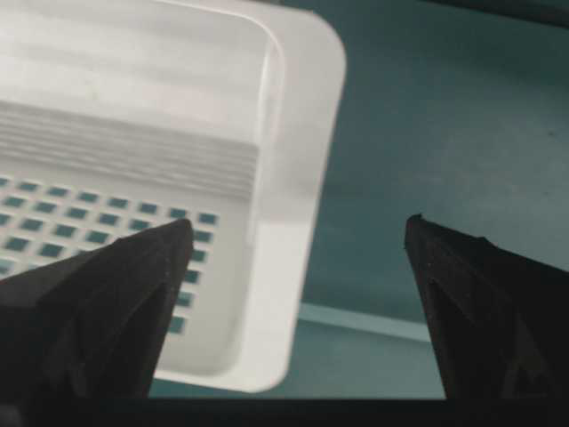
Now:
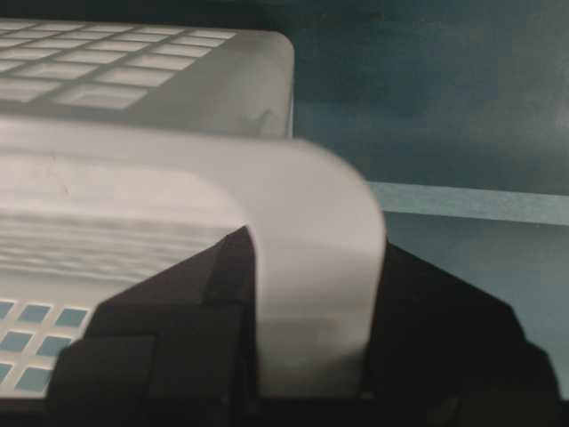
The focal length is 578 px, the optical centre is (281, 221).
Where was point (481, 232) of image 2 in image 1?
[346, 331]
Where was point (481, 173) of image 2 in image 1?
[346, 300]
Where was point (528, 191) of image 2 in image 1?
[371, 312]
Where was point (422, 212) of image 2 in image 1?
[313, 317]
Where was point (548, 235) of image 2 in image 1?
[382, 335]
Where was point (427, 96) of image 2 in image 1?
[318, 259]
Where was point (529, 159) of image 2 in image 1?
[372, 295]
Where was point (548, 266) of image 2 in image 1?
[383, 352]
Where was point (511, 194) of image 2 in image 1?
[362, 312]
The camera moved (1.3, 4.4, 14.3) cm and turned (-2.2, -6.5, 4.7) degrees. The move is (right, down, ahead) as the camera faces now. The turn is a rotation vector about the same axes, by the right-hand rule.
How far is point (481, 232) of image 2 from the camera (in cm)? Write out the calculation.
Match in image 1: (346, 331)
Lens distortion: small
Without the rotation = (346, 331) rotated by (2.2, 6.5, -4.7) degrees = (421, 302)
Parallax in y = 302 − 232 = 70 px
Pixels from centre = 302 − 221 = 81 px
Depth = (focal length × move down − pixels from centre × move ahead) / parallax = (578 × 4.4 − 81 × 14.3) / 70 = (2543.2 − 1158.3) / 70 = 1384.9 / 70 = 19.8 cm
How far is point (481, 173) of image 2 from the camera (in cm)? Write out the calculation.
Match in image 1: (346, 300)
Lens distortion: small
Without the rotation = (346, 300) rotated by (2.2, 6.5, -4.7) degrees = (419, 270)
Parallax in y = 270 − 173 = 97 px
Pixels from centre = 270 − 221 = 49 px
Depth = (focal length × move down − pixels from centre × move ahead) / parallax = (578 × 4.4 − 49 × 14.3) / 97 = (2543.2 − 700.7) / 97 = 1842.5 / 97 = 19.0 cm
